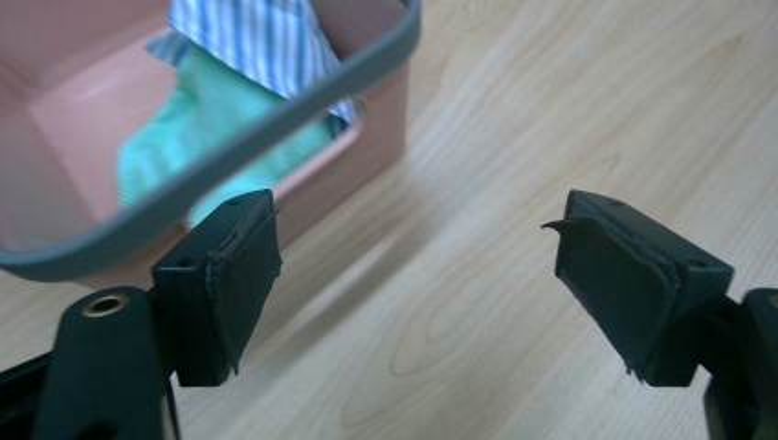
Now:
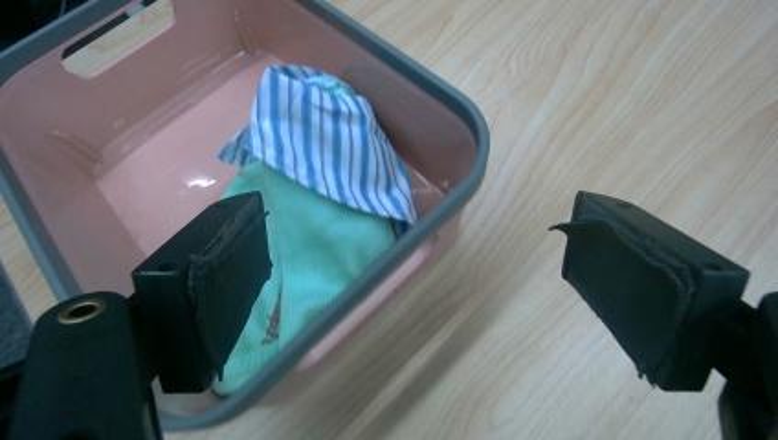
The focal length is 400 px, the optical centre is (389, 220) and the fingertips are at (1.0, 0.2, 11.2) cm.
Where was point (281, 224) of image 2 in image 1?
[208, 118]
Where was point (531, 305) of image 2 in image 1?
[478, 218]
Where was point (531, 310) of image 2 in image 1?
[478, 224]
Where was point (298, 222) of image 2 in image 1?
[226, 115]
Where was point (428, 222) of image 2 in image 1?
[347, 72]
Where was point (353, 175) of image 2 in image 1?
[287, 67]
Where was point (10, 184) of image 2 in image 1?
out of view
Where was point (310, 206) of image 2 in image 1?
[239, 97]
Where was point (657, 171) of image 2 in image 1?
[614, 97]
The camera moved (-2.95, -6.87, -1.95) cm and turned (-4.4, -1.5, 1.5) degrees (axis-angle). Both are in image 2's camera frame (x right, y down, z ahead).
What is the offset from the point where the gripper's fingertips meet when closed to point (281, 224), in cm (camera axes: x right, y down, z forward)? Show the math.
Same point in image 1: (208, 118)
Lens distortion: small
With the camera's turn undone = (208, 118) rotated by (4.4, 1.5, -1.5) degrees = (214, 91)
Disparity in y = 91 - 224 = -133 px
Pixels from centre = 91 - 220 = -129 px
Depth = (focal length * move down - pixels from centre * move ahead) / disparity = (400 * (-6.87) - (-129) * (-1.95)) / (-133) = (-2748 - 251.55) / (-133) = -2999.55 / (-133) = 22.6 cm
Right of the camera = (x - centre x) * depth / focal length = (281 - 389) * 22.6 / 400 = -6.1 cm
Down from the camera = (y - centre y) * depth / focal length = (224 - 220) * 22.6 / 400 = 0.2 cm
From the fingertips = (right, down, depth) - fingertips = (-6.1, 0.2, 22.6) - (1.0, 0.2, 11.2) = (-7.1, 0.0, 11.4) cm
Between the fingers? no
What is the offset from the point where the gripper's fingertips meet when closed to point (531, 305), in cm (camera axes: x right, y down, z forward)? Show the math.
Same point in image 1: (478, 218)
Lens distortion: small
With the camera's turn undone = (478, 218) rotated by (4.4, 1.5, -1.5) degrees = (489, 185)
Disparity in y = 185 - 305 = -120 px
Pixels from centre = 185 - 220 = -35 px
Depth = (focal length * move down - pixels from centre * move ahead) / disparity = (400 * (-6.87) - (-35) * (-1.95)) / (-120) = (-2748 - 68.25) / (-120) = -2816.25 / (-120) = 23.5 cm
Right of the camera = (x - centre x) * depth / focal length = (531 - 389) * 23.5 / 400 = 8.3 cm
Down from the camera = (y - centre y) * depth / focal length = (305 - 220) * 23.5 / 400 = 5.0 cm
From the fingertips = (right, down, depth) - fingertips = (8.3, 5.0, 23.5) - (1.0, 0.2, 11.2) = (7.3, 4.8, 12.3) cm
Between the fingers? no
